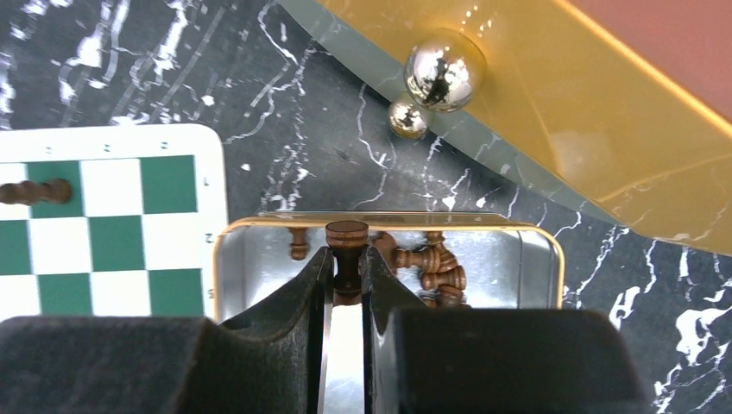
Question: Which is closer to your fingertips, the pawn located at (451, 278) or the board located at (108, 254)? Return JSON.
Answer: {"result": "pawn"}

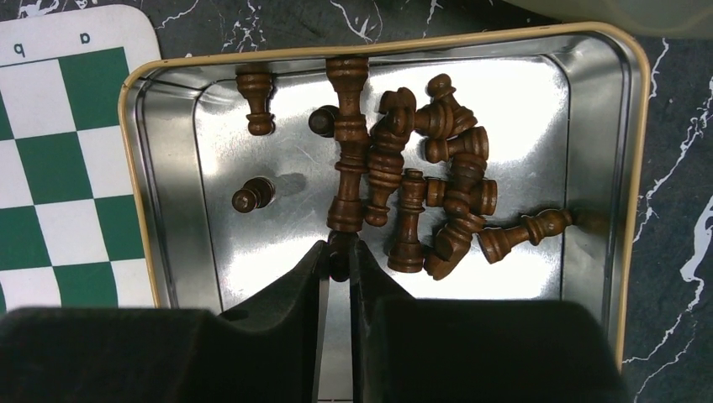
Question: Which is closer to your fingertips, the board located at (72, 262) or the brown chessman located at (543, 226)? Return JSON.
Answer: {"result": "brown chessman"}

